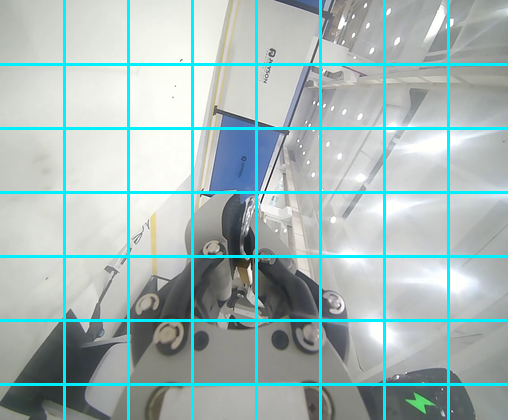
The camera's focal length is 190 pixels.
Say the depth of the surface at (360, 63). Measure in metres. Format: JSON {"answer_m": 5.58}
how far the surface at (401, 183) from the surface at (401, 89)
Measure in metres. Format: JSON {"answer_m": 2.76}
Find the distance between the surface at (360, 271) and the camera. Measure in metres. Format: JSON {"answer_m": 4.86}
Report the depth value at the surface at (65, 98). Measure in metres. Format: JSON {"answer_m": 0.16}
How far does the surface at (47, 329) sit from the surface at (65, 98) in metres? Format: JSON {"answer_m": 0.28}
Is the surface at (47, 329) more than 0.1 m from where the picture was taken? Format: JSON {"answer": true}
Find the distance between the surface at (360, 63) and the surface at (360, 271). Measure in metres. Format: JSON {"answer_m": 6.24}
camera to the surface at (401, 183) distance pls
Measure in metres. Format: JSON {"answer_m": 4.35}
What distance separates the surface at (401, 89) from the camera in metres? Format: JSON {"answer_m": 4.85}
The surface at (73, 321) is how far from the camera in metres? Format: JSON {"answer_m": 0.65}
